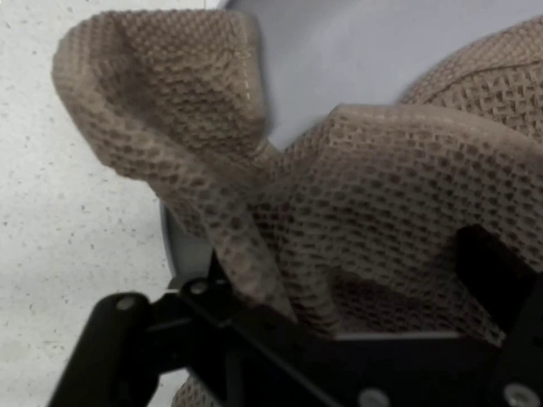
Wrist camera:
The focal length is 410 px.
the point at (125, 204) or the point at (537, 87) nearer to camera
[A] the point at (537, 87)
[B] the point at (125, 204)
A
I need to know: is the point at (31, 20) nearer the camera than the point at (189, 47) is?
[A] Yes
[B] No
B
How far are the point at (125, 204) and the point at (205, 206) from each other?
[A] 9.9 cm
[B] 21.6 cm
[C] 14.6 cm
A
What distance separates the point at (436, 139) from the point at (189, 47)?
[A] 17.8 cm
[B] 9.4 cm
[C] 33.4 cm
B
Please identify which of the point at (436, 139) and the point at (101, 262) is nearest the camera.
[A] the point at (436, 139)
[B] the point at (101, 262)
A
Can you tell how far the point at (205, 206) is from the camera?
[A] 17.4 cm
[B] 12.4 cm
B
How far is the point at (537, 87) to the point at (31, 20)?
[A] 10.0 cm
[B] 21.8 cm
[C] 47.5 cm
B
